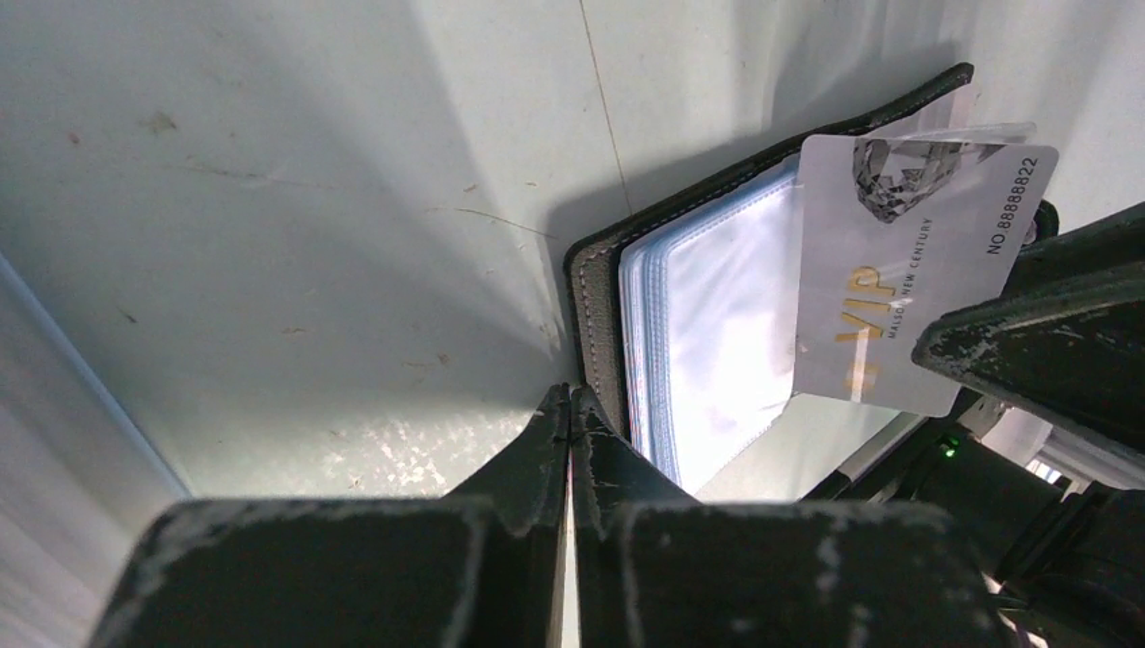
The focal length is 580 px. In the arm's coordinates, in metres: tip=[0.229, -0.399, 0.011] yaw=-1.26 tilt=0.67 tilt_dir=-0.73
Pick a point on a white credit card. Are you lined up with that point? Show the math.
White credit card: at (920, 205)
Where the gripper would land if lowered vertically: (562, 391)
Gap right in the image ≈ 0.086 m
Gap up in the image ≈ 0.043 m
Image right, in the arm's axes = (cos(yaw), sin(yaw)) = (cos(-1.26), sin(-1.26)) = (0.306, -0.952)
Image up, in the arm's axes = (-sin(yaw), cos(yaw)) = (0.952, 0.306)
Move = gap right × image right + gap up × image up = 0.086 × (0.306, -0.952) + 0.043 × (0.952, 0.306) = (0.067, -0.069) m
Target = tip + move = (0.229, -0.399) + (0.067, -0.069) = (0.296, -0.468) m
Length of the move = √(0.067² + (-0.069)²) = 0.096 m
Lined up (within 0.02 m)? 0.096 ≥ 0.02, so no
